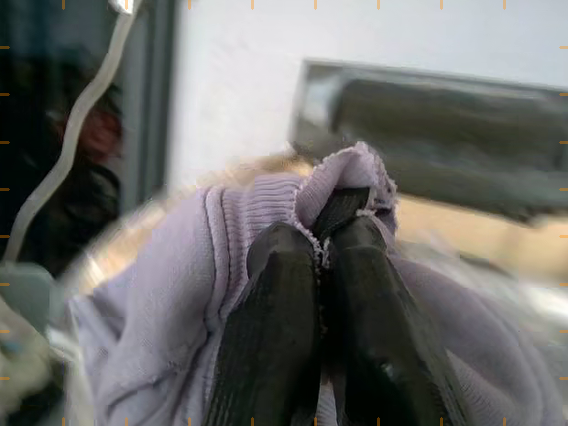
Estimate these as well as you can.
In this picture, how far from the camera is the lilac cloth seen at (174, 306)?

9.4 centimeters

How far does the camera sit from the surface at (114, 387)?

9.5 centimeters

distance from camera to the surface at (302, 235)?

8.4 centimeters

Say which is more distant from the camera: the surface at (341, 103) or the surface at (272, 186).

the surface at (341, 103)

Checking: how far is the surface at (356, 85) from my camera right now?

51.8 centimeters

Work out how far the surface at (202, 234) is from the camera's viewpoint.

9.6 centimeters

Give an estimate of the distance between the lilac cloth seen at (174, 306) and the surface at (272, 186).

4.0 centimeters

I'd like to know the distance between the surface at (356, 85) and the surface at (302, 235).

48.1 centimeters

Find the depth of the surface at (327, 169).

9.6 centimeters

